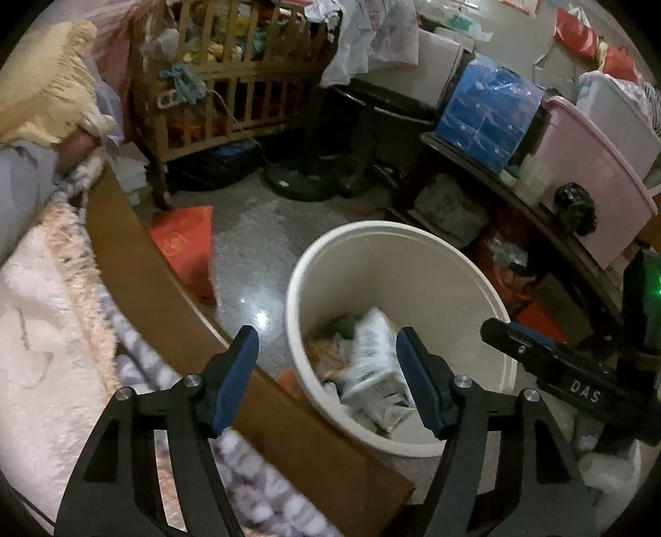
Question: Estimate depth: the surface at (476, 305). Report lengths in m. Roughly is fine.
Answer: Depth: 0.29 meters.

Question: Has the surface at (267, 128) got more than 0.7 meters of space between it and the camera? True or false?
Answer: True.

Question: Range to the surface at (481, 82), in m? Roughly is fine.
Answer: 0.54 meters, roughly.

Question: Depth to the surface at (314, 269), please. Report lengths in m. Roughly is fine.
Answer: Around 0.25 meters.

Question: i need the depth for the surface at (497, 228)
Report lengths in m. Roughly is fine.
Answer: Its depth is about 0.84 meters.

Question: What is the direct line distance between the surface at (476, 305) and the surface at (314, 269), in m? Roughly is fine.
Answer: Straight line: 0.22 meters.

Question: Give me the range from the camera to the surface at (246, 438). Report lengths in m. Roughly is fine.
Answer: I'd estimate 0.13 meters.

